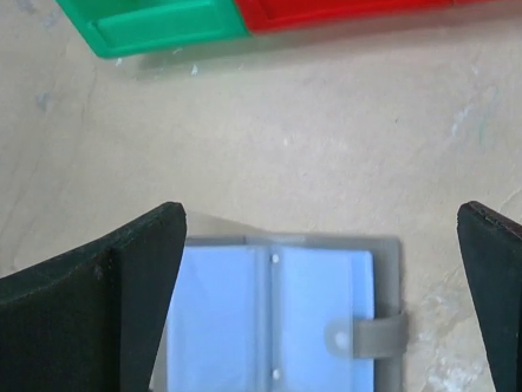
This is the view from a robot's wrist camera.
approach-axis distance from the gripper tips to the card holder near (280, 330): 1.8 cm
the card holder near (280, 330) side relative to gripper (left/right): left
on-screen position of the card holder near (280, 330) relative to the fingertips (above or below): below
